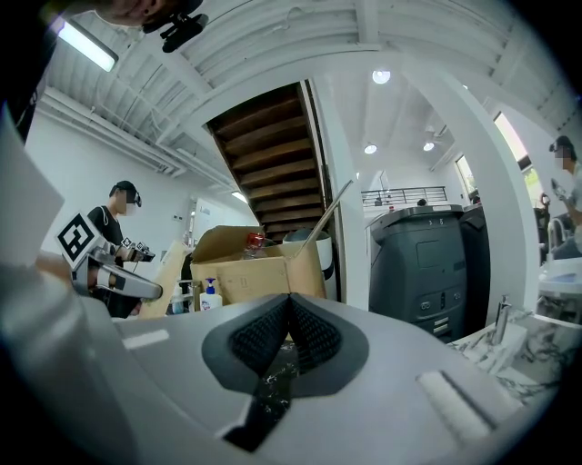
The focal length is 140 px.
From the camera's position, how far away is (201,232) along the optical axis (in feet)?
8.482

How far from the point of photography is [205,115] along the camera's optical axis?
1.136 metres

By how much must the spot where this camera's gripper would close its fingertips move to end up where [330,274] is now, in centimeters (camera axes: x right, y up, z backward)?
(38.0, -39.8, -116.1)

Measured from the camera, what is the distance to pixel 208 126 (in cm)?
137.8

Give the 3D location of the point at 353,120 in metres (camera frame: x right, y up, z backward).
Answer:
(2.022, 3.581, -3.625)

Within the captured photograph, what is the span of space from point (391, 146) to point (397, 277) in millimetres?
6605

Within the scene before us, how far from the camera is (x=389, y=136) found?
13.332 ft

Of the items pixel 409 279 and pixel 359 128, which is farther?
pixel 359 128

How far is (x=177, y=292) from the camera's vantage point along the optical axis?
18.70 inches

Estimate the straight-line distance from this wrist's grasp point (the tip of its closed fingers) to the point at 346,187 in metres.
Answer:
0.309

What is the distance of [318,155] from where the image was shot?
1631mm

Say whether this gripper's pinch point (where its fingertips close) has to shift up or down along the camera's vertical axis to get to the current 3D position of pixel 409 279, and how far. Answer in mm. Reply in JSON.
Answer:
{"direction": "down", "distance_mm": 190}

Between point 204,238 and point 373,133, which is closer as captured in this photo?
point 204,238

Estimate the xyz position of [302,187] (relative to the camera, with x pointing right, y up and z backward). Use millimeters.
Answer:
(148, 590, -1927)

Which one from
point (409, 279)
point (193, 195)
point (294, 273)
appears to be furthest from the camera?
point (193, 195)

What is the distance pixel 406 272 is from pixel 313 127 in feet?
5.573

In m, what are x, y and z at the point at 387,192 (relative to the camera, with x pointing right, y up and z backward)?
(4.157, 1.541, -5.167)

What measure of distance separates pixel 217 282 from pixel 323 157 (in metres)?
2.107

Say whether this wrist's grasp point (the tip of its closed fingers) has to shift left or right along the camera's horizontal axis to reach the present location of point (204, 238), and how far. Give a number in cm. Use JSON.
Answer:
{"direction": "left", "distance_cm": 37.0}

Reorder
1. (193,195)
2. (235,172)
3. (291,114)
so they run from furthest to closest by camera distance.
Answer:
(193,195), (235,172), (291,114)

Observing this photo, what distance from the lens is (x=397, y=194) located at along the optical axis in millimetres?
4964

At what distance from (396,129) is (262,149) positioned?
17.513ft

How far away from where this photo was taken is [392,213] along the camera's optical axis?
2.019 feet

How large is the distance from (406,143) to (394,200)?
2536 millimetres

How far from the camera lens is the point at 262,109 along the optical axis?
4.063ft

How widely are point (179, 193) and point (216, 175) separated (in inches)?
32.79

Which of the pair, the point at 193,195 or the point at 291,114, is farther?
the point at 193,195
